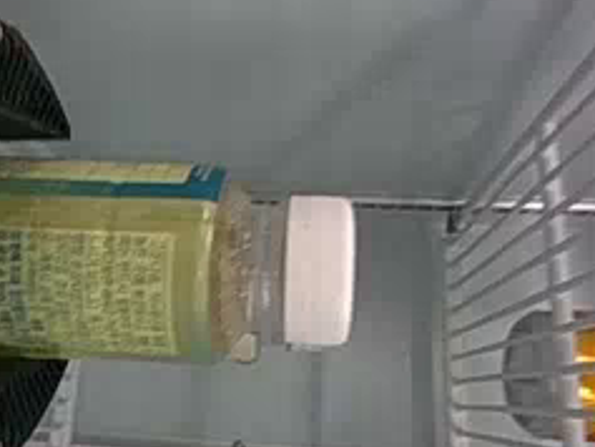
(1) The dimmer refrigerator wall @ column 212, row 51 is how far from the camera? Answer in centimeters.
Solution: 25.0 centimeters
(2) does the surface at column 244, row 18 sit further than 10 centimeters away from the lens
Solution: yes
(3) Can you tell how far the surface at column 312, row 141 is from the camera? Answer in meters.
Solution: 0.337 meters
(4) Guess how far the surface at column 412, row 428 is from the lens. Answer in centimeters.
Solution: 41.1 centimeters
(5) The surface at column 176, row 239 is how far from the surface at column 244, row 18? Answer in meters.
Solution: 0.138 meters
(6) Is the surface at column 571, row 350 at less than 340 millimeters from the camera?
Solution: yes
